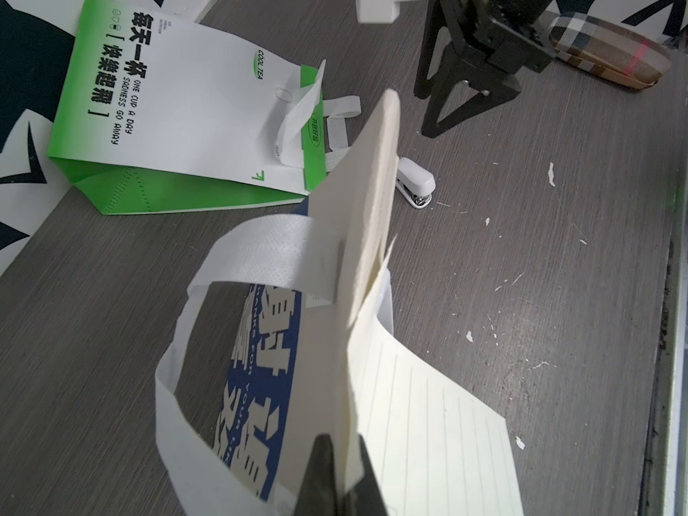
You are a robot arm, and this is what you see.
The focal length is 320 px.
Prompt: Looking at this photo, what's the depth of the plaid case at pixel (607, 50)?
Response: Roughly 44.2 cm.

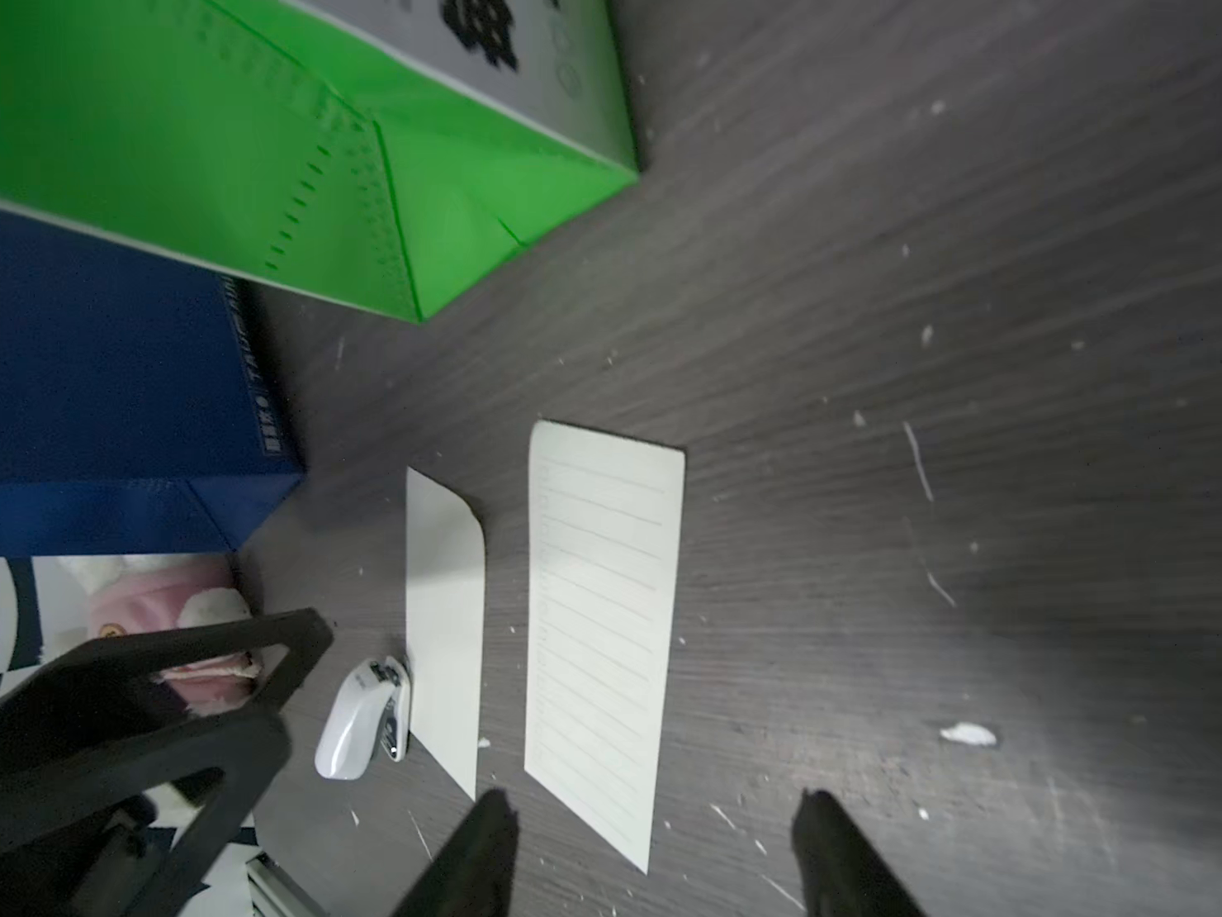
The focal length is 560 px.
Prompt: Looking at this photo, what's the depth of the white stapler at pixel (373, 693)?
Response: Roughly 28.0 cm.

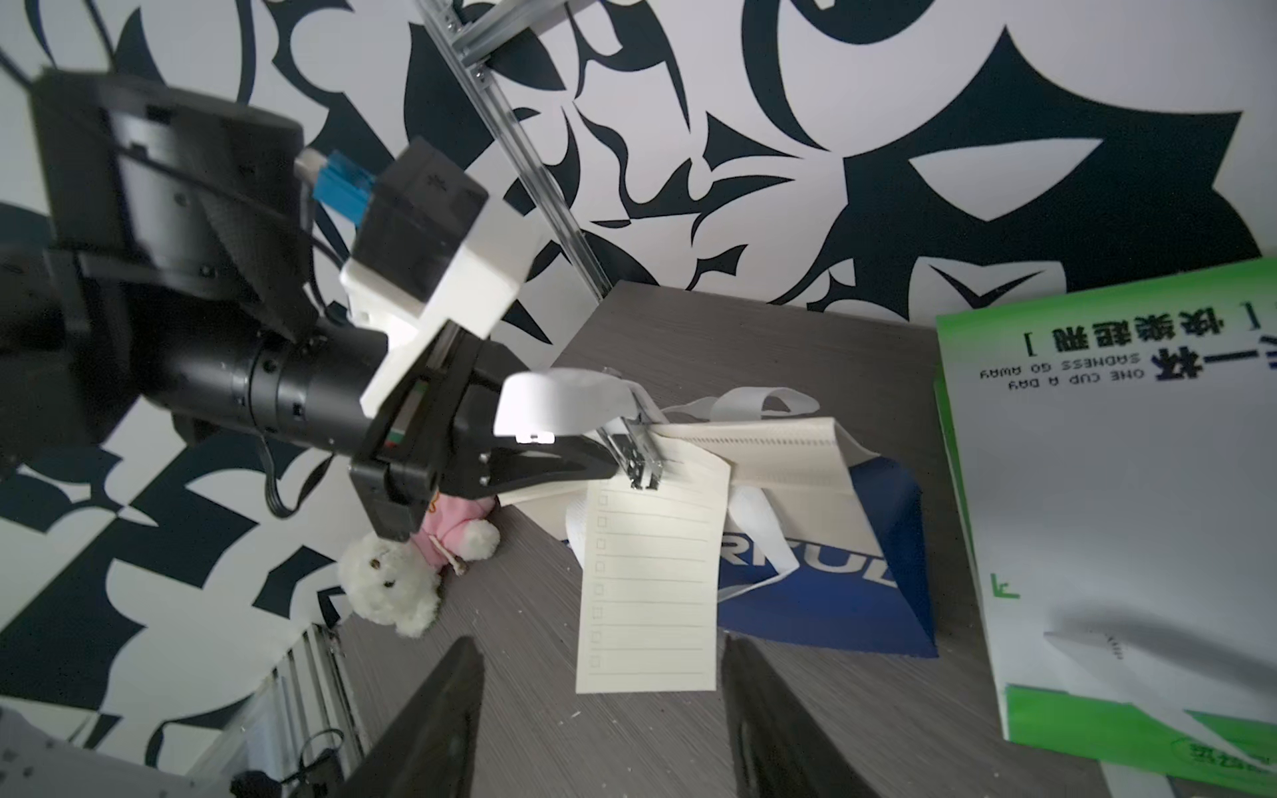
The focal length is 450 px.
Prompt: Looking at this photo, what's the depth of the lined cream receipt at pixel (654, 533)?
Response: Roughly 22.1 cm.

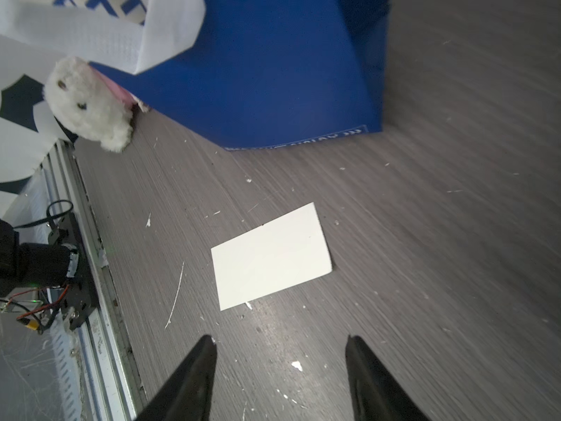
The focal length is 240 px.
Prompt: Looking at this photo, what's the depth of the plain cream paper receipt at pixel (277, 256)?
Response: Roughly 25.2 cm.

